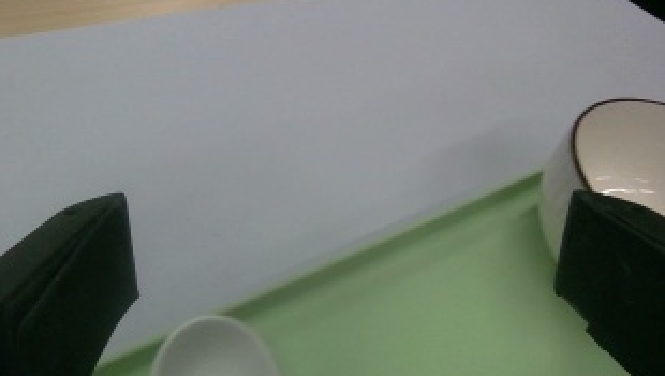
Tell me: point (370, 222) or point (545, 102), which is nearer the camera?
point (370, 222)

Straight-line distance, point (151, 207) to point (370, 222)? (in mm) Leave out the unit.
106

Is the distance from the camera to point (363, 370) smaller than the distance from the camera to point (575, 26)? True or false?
true

